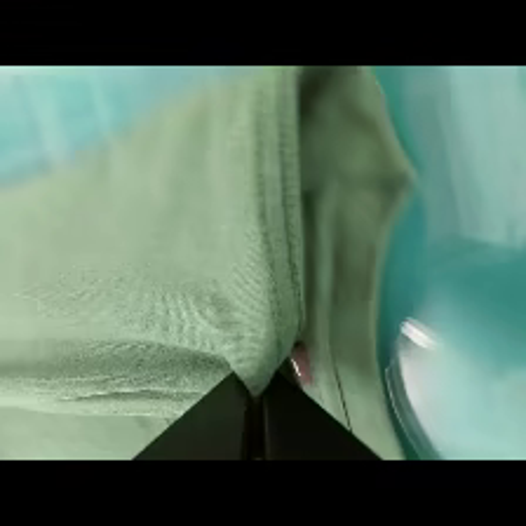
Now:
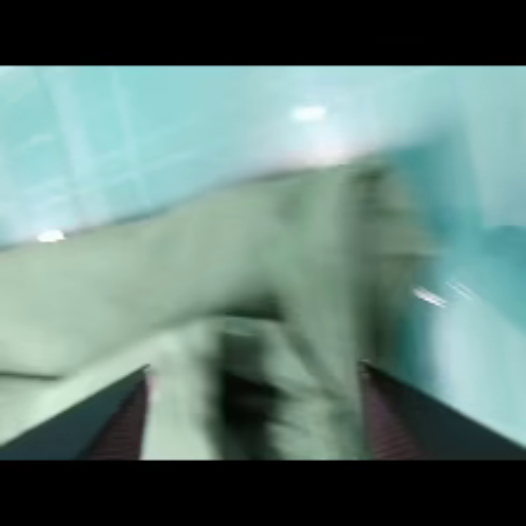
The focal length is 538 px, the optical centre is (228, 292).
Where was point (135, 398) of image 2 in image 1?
on the gripper
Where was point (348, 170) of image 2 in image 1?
moved
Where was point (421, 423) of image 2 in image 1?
on the gripper
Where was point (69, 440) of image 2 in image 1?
on the gripper
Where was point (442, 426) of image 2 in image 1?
on the gripper
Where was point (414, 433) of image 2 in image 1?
on the gripper
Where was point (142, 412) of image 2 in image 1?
on the gripper
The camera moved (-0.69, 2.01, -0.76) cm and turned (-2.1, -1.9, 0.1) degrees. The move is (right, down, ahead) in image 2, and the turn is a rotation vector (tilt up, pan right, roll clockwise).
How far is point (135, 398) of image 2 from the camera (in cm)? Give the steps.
Match in image 1: it moves with the camera, so can't triangulate
Depth ≈ 14.5 cm
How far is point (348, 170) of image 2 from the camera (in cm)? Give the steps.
Match in image 1: it moved, so can't triangulate
Depth ≈ 21.3 cm
